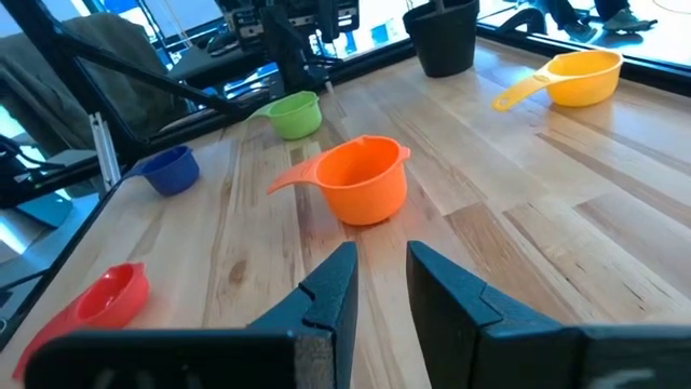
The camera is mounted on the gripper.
In a y-up frame laid over the photo, is the y component of the offset vector from the green plastic measuring cup located at [294, 113] toward the orange cup located at [356, 172] negative or positive?
=> Negative.
Would you disagree or agree with calling it a mistake to say the green plastic measuring cup located at [294, 113] is right of the gripper from the camera's view?
=> Agree.
Which of left or right would make the claim 'the handle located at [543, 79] isn't on the gripper's ___' a lie, judging by the camera view?
=> Right.
In a swap of the handle and the green plastic measuring cup located at [294, 113], is the handle's trip across the image toward the right or left?
=> Left.
Would a leftward swipe starting at the orange cup located at [356, 172], as seen by the camera, head toward the yellow measuring cup located at [579, 77]?
=> No.
Would it be wrong to say the yellow measuring cup located at [579, 77] is in the left half of the picture?
=> Yes.
